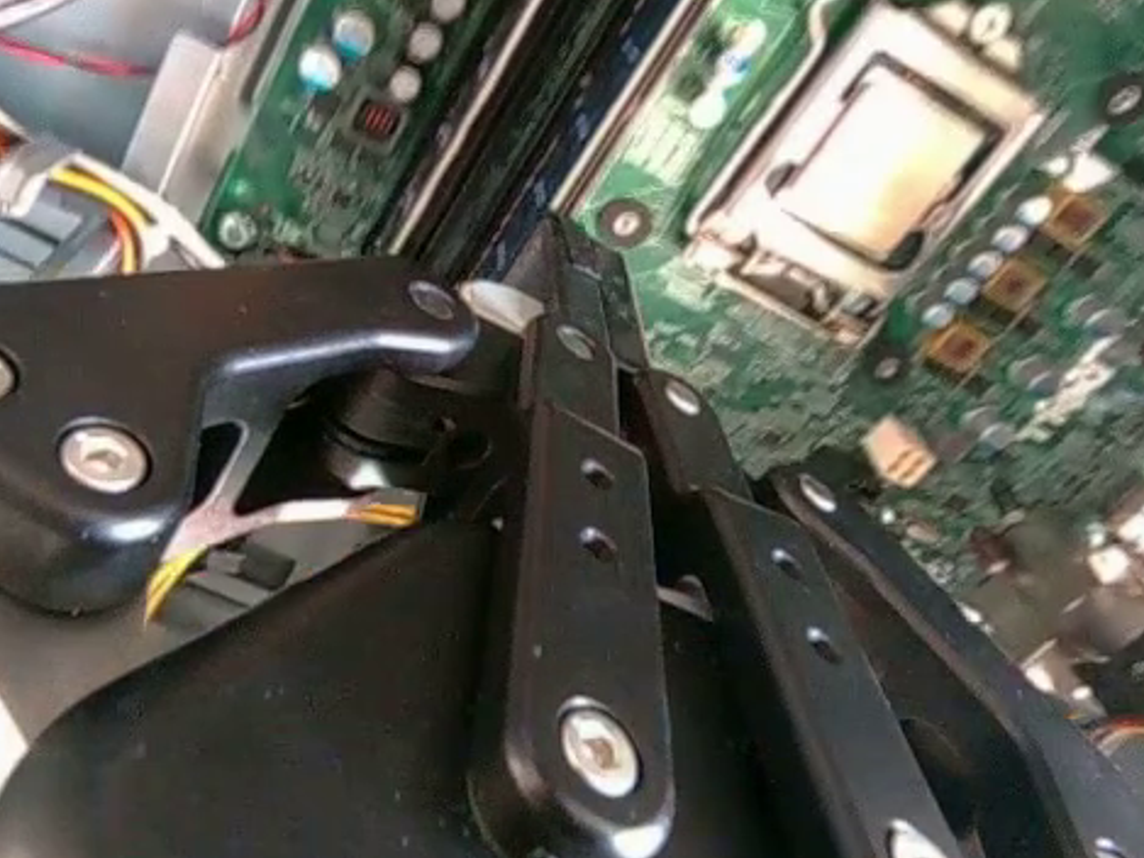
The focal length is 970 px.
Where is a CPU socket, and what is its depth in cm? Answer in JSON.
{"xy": [896, 127], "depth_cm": 19.8}
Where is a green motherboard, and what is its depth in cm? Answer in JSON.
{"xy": [940, 196], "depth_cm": 20.6}
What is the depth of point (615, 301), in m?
0.151
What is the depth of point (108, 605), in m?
0.074
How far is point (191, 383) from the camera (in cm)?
8.5
